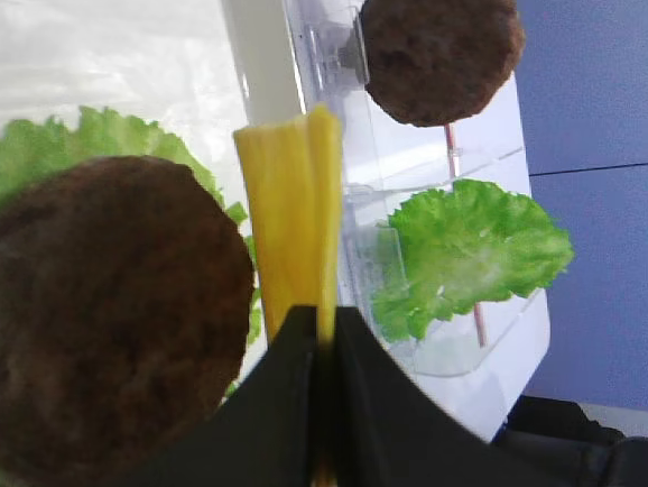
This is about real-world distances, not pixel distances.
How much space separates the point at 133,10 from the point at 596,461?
1.408 feet

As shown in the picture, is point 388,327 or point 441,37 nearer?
point 441,37

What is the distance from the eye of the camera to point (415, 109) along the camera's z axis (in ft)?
0.998

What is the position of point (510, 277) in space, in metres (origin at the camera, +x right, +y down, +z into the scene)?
(0.107, 0.019, 0.317)

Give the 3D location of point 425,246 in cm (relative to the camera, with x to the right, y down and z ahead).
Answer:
(5.7, 0.1, 30.7)

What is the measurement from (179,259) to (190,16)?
4.70 inches

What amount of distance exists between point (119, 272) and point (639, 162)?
745 millimetres

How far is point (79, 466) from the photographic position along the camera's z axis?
0.136m

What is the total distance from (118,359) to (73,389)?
1.3 cm

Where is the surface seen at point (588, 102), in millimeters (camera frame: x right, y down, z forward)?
(351, -187, 730)

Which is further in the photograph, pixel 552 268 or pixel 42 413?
pixel 552 268

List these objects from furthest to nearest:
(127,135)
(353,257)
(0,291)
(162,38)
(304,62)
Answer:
(353,257) > (304,62) > (162,38) > (127,135) > (0,291)

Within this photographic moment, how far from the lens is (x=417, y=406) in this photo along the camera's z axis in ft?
0.256

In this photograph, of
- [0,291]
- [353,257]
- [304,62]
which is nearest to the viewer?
[0,291]

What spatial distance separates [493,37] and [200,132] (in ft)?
0.520

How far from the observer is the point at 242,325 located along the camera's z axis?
0.179 metres

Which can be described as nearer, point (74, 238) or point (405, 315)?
point (74, 238)

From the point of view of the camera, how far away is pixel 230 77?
0.241 m

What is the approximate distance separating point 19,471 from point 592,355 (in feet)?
2.769

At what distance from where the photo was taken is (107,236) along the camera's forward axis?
0.143m

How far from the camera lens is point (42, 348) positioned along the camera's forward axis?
12.9 centimetres

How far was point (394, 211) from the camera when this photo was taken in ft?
1.045

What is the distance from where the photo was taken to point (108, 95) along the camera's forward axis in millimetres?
194
